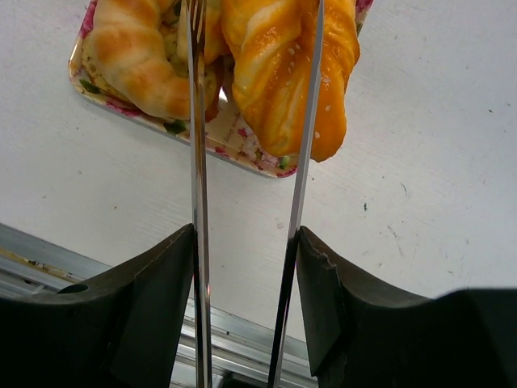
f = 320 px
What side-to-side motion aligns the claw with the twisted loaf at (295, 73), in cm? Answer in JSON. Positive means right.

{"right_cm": 2.7}

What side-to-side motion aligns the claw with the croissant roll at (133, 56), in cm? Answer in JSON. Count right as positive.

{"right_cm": -8.0}

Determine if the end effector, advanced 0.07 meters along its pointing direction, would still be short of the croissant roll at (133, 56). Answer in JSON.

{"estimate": true}

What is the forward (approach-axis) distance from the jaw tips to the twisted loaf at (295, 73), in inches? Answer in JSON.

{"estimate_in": 3.5}

